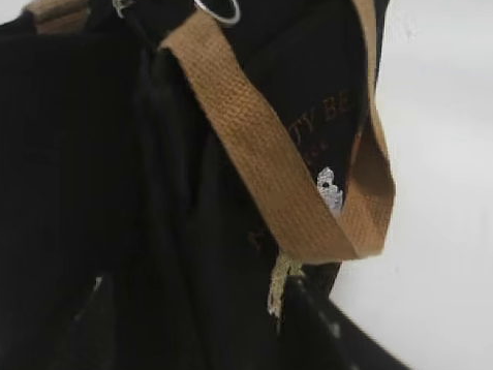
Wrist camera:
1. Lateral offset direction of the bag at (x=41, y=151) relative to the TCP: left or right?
left
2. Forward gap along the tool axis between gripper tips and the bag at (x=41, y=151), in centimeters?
6.3
